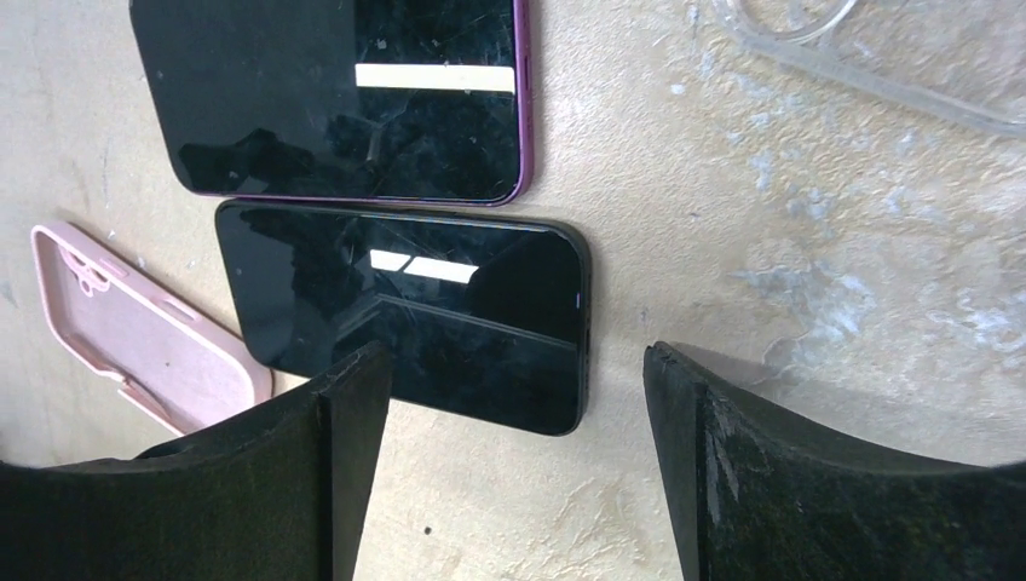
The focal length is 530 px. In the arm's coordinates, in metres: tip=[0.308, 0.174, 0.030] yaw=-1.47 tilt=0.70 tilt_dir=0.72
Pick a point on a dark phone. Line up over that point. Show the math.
Dark phone: pixel (461, 289)
Going straight down, the gripper lands at: (535, 337)
Gap right in the image ~ -0.025 m
Gap up in the image ~ 0.012 m
Image right, in the arm's axes = (cos(yaw), sin(yaw)) = (cos(-1.47), sin(-1.47)) = (0.101, -0.995)
Image up, in the arm's axes = (-sin(yaw), cos(yaw)) = (0.995, 0.101)
Move = gap right * image right + gap up * image up = -0.025 * (0.101, -0.995) + 0.012 * (0.995, 0.101) = (0.009, 0.026) m
Goal = tip + move = (0.308, 0.174) + (0.009, 0.026) = (0.317, 0.200) m
Distance to move = sqrt(0.009**2 + 0.026**2) = 0.028 m
Lined up before the move (within 0.02 m)? 0.028 >= 0.02, so no
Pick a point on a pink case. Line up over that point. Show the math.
Pink case: pixel (183, 368)
Going straight down, the gripper lands at: (535, 337)
Gap right in the image ~ -0.195 m
Gap up in the image ~ -0.056 m
Image right, in the arm's axes = (cos(yaw), sin(yaw)) = (cos(-1.47), sin(-1.47)) = (0.101, -0.995)
Image up, in the arm's axes = (-sin(yaw), cos(yaw)) = (0.995, 0.101)
Move = gap right * image right + gap up * image up = -0.195 * (0.101, -0.995) + (-0.056) * (0.995, 0.101) = (-0.075, 0.188) m
Goal = tip + move = (0.308, 0.174) + (-0.075, 0.188) = (0.233, 0.362) m
Distance to move = sqrt((-0.075)**2 + 0.188**2) = 0.202 m
Lined up before the move (within 0.02 m)? 0.202 >= 0.02, so no
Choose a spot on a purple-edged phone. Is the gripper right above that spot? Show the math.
Purple-edged phone: pixel (333, 99)
Going straight down, the gripper lands at: (535, 337)
Gap right in the image ~ -0.065 m
Gap up in the image ~ 0.068 m
Image right, in the arm's axes = (cos(yaw), sin(yaw)) = (cos(-1.47), sin(-1.47)) = (0.101, -0.995)
Image up, in the arm's axes = (-sin(yaw), cos(yaw)) = (0.995, 0.101)
Move = gap right * image right + gap up * image up = -0.065 * (0.101, -0.995) + 0.068 * (0.995, 0.101) = (0.061, 0.072) m
Goal = tip + move = (0.308, 0.174) + (0.061, 0.072) = (0.369, 0.246) m
Distance to move = sqrt(0.061**2 + 0.072**2) = 0.094 m
Lined up (within 0.02 m)? 0.094 >= 0.02, so no
